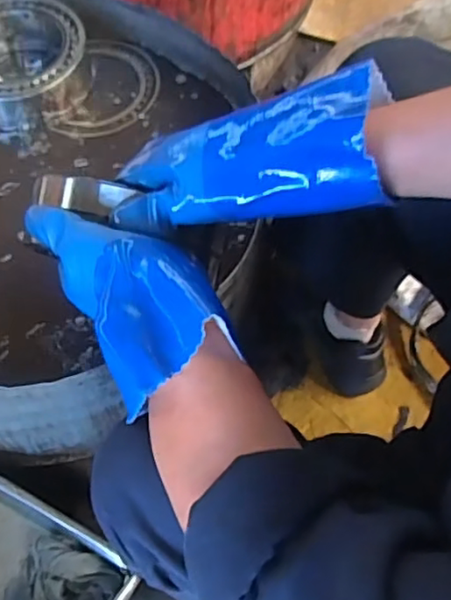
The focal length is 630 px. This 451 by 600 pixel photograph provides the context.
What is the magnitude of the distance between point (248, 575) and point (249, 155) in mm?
266

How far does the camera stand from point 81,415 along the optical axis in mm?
605

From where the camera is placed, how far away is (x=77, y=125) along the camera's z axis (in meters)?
0.772

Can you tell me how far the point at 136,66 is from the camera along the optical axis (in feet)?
2.741

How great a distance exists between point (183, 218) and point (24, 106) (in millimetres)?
398

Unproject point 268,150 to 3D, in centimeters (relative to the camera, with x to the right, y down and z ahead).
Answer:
(2.6, -9.4, 42.0)

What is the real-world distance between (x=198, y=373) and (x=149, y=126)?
47.5cm

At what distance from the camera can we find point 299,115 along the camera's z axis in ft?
1.353

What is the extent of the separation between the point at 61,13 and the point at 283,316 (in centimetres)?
49.5

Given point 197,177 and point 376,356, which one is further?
point 376,356

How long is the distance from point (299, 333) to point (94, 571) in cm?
46.3

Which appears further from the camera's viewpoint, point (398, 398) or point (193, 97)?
point (398, 398)

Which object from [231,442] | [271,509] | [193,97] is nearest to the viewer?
[271,509]

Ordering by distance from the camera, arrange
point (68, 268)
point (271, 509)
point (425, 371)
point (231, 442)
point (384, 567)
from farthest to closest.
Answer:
point (425, 371) > point (68, 268) > point (231, 442) > point (271, 509) > point (384, 567)

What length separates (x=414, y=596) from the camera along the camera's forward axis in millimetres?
232

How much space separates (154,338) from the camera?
1.276 feet

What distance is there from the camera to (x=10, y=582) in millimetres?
662

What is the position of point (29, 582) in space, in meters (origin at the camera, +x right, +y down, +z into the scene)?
(-0.221, 0.318, 0.661)

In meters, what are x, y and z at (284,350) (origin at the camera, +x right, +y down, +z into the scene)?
(0.087, 0.078, 0.953)

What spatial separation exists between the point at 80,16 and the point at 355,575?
78.6 centimetres

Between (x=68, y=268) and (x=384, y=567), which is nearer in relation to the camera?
(x=384, y=567)

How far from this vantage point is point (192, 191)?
0.447 meters

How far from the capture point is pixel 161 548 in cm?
37.6
